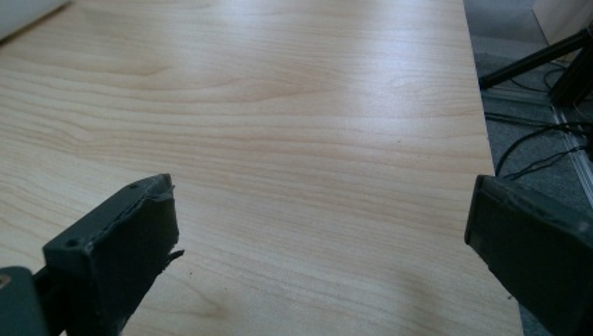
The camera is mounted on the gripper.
more distant of the spot at pixel [441, 153] / the spot at pixel [404, 49]:
the spot at pixel [404, 49]
additional distance the spot at pixel [49, 93] beyond the spot at pixel [193, 244]:
7 centimeters
closer one (the spot at pixel [374, 205], the spot at pixel [402, 51]):
the spot at pixel [374, 205]
range the spot at pixel [49, 93] to the spot at pixel [441, 153]:
23 centimeters
the spot at pixel [225, 67] observed depth:
20 centimeters
estimated 3D distance, the spot at pixel [225, 67] to the spot at pixel [404, 49]:
13 centimeters
estimated 3D distance, the spot at pixel [402, 51] to the spot at pixel [193, 244]:
18 centimeters
